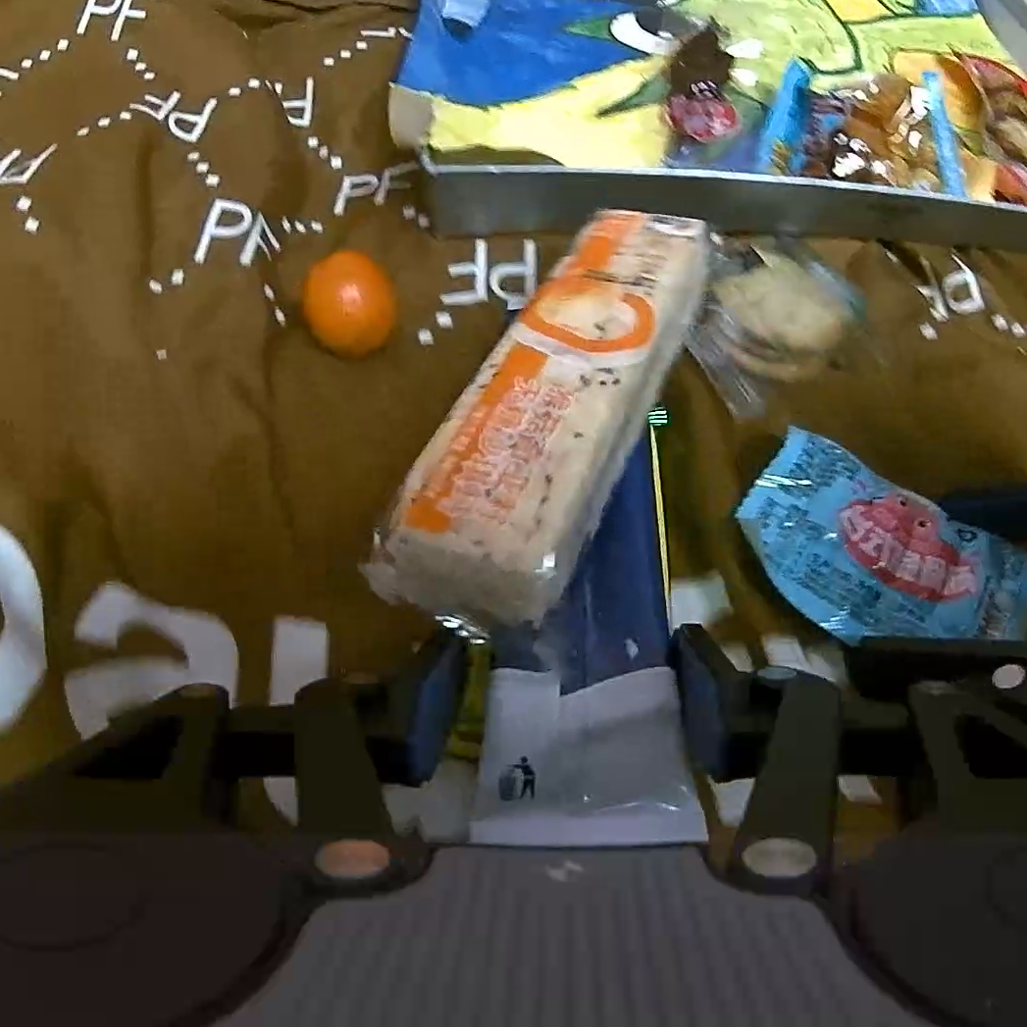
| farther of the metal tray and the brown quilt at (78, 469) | The metal tray |
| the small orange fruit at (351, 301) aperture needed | 0.029 m |
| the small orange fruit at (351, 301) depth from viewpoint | 0.213 m |
